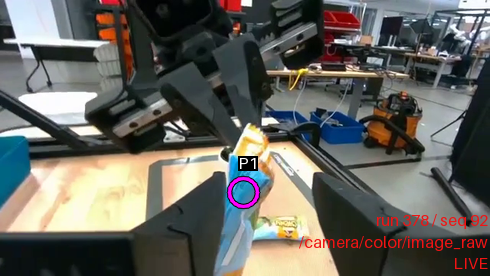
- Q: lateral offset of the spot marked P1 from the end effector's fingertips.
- left by 1.2 cm
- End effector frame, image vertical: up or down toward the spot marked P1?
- down
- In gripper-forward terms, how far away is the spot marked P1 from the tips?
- 0.9 cm
